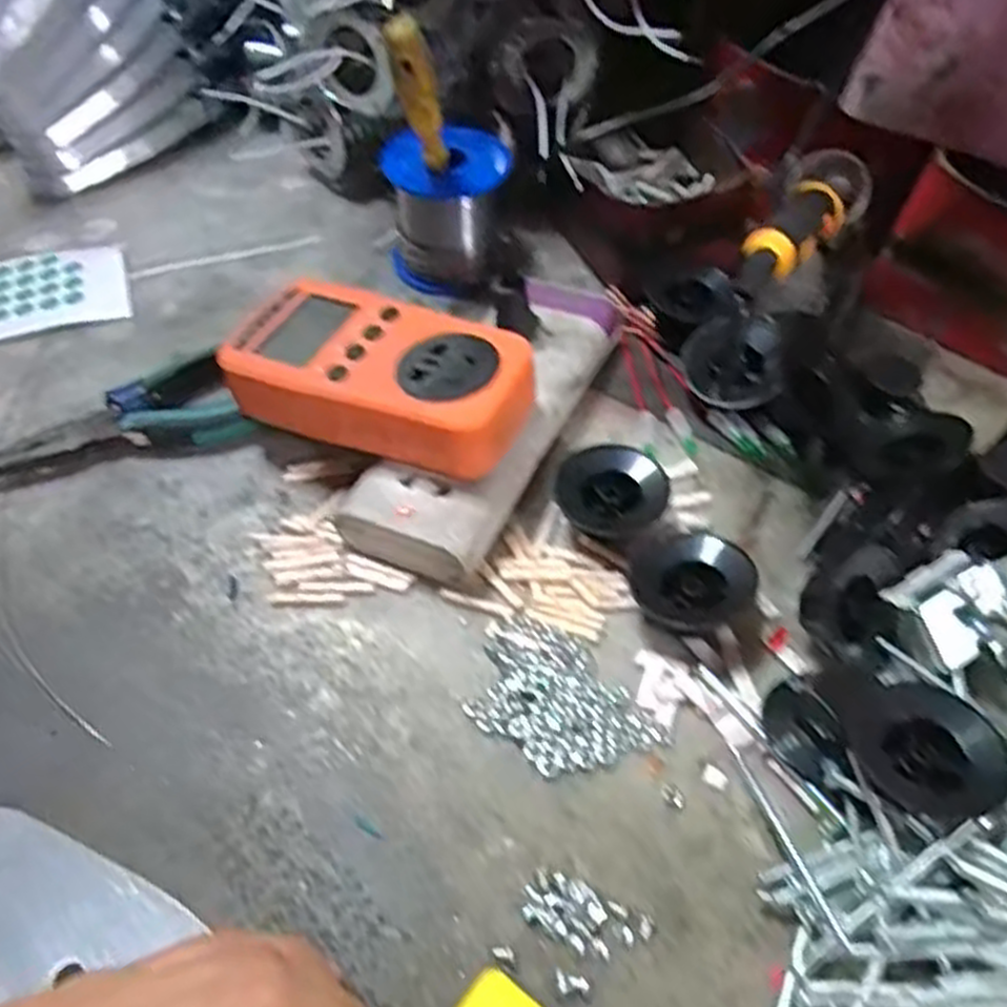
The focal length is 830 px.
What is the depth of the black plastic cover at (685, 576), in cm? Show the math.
Edges: (628, 581), (759, 581)
Actual size ≈ 5.2 cm
Size in the image = 759 - 628 = 131 px
Distance = focal length · actual size / size in the image = 830 · 5.2 / 131 = 32.9 cm
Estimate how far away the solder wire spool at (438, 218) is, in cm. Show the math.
Edges: (450, 124), (450, 290)
Actual size ≈ 9.3 cm
Size in the image = 290 - 124 = 166 px
Distance = focal length · actual size / size in the image = 830 · 9.3 / 166 = 46.5 cm
